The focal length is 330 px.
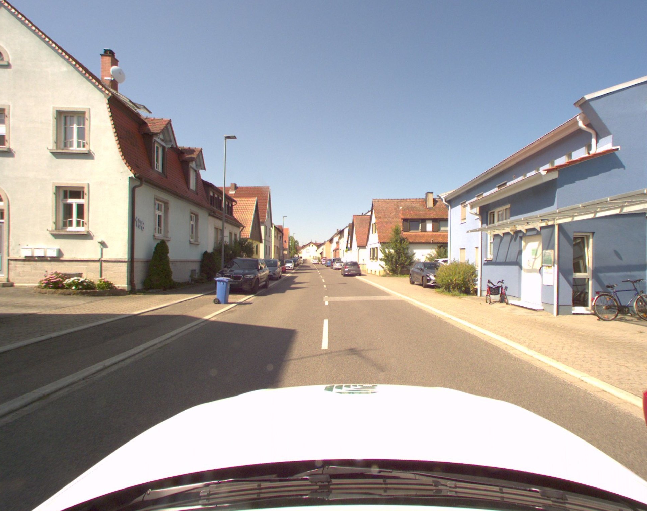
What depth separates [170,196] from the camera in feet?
54.8

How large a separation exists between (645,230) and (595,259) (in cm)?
157

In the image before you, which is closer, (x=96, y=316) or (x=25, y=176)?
(x=96, y=316)

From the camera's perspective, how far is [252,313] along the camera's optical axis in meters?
10.2

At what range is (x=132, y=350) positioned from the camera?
5892 mm

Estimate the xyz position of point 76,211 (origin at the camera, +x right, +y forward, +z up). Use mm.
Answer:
(-11248, 15897, 1964)

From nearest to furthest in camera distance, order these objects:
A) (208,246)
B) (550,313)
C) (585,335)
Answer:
(585,335), (550,313), (208,246)

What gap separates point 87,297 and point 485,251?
14955mm

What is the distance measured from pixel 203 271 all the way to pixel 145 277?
6.27 metres

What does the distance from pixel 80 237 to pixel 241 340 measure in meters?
10.2

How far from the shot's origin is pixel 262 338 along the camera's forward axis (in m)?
6.76

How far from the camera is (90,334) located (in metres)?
7.03

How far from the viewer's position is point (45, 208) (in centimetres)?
1318

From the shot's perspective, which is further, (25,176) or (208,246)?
(208,246)

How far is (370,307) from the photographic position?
428 inches

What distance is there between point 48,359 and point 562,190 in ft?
38.2

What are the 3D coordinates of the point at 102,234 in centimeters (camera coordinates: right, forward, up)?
(-831, 1308, 78)

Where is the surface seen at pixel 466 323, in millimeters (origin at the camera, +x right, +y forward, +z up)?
(3451, 7548, -1617)

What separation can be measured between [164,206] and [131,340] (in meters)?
11.2

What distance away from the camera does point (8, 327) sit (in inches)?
286

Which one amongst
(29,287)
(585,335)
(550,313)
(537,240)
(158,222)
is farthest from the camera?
(158,222)

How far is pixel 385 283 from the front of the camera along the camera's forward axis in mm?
21030

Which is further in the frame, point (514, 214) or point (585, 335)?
point (514, 214)
